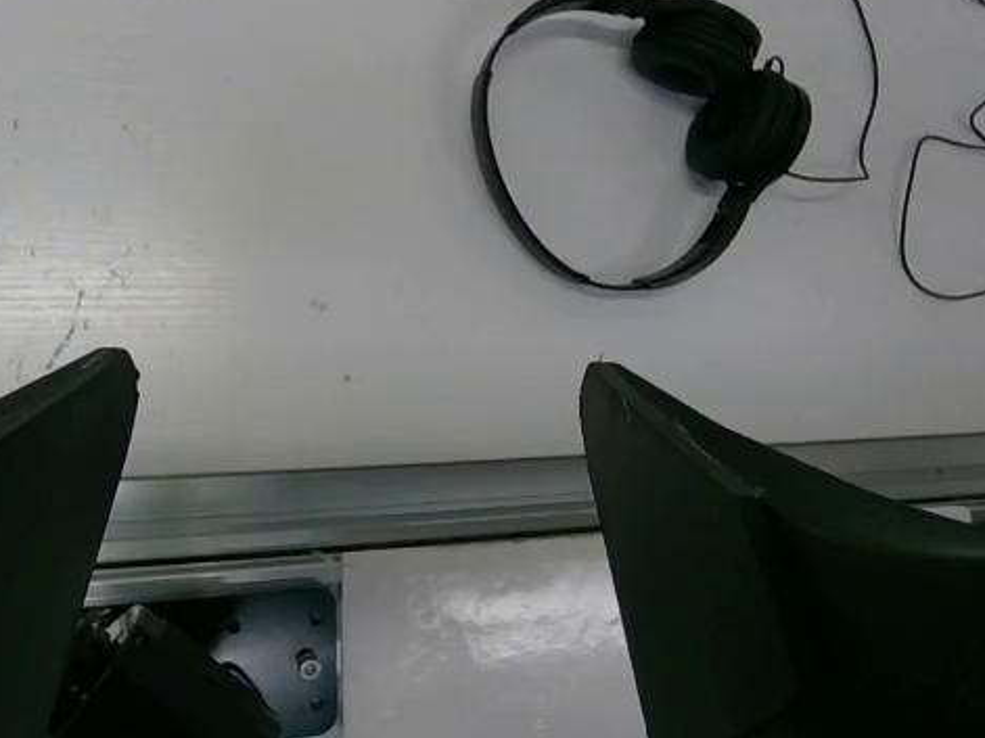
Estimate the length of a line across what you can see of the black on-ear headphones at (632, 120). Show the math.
Actual size ≈ 16.7 cm
Endpoints: (517, 236), (739, 14)
Size in pixels = √((739 − 517)² + (236 − 14)²) = 314 px
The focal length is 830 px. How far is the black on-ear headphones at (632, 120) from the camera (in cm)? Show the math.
Distance from the camera = focal length × actual size ÷ size in pixels = 830 × 16.7 ÷ 314 = 44.1 cm
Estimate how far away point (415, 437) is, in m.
0.435
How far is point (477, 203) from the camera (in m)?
0.458
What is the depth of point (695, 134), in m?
0.479
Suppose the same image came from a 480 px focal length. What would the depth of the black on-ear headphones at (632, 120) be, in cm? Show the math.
Distance from the camera = focal length × actual size ÷ size in pixels = 480 × 16.7 ÷ 314 = 25.5 cm
